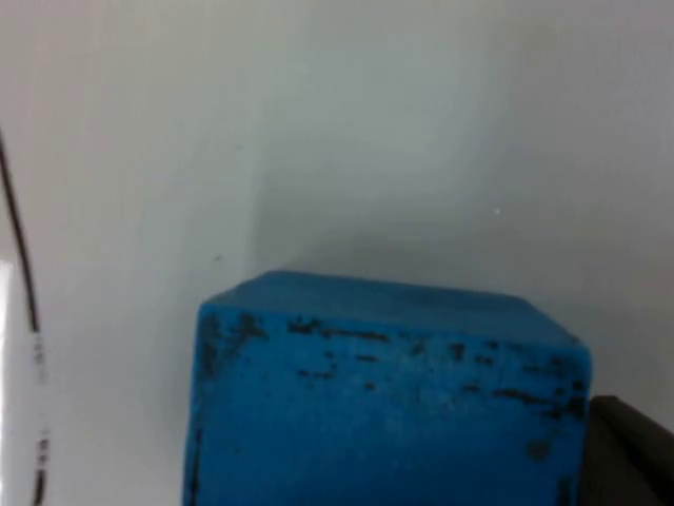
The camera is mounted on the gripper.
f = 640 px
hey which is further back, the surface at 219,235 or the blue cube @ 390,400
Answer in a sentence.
Comparing the surface at 219,235 with the blue cube @ 390,400, the object at greater depth is the surface at 219,235.

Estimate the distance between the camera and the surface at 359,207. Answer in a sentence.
Measured from the camera, the surface at 359,207 is 12.7 cm away.

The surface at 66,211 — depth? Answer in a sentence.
Measured from the camera, the surface at 66,211 is 13.4 cm away.

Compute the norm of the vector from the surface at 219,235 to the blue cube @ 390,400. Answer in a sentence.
The blue cube @ 390,400 lies at a distance from the surface at 219,235 of about 6.1 cm.

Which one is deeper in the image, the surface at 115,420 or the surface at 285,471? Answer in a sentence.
Comparing the surface at 115,420 and the surface at 285,471, the more distant object is the surface at 115,420.

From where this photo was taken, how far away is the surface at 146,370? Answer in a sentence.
From where the picture was taken, the surface at 146,370 is about 13.5 cm away.

